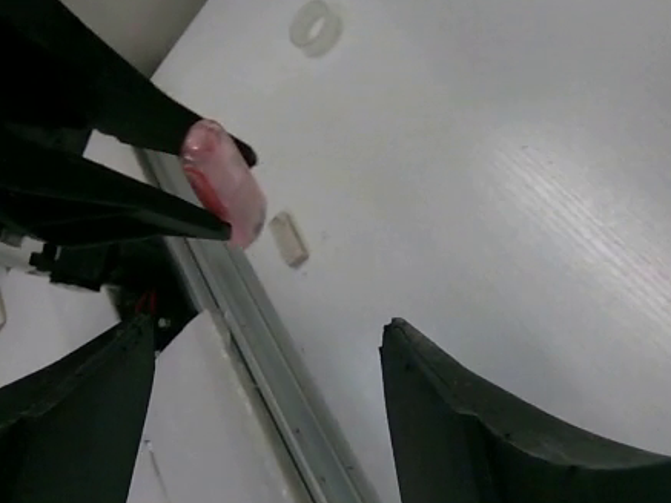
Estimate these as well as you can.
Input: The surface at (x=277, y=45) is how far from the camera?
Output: About 649mm
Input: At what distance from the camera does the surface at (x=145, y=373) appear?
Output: About 138mm
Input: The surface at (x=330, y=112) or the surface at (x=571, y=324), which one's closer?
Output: The surface at (x=571, y=324)
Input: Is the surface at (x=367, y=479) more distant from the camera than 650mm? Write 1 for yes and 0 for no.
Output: 0
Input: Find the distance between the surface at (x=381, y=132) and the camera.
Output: About 537mm
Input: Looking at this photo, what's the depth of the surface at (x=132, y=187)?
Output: About 210mm
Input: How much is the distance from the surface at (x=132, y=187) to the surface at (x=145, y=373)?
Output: About 93mm
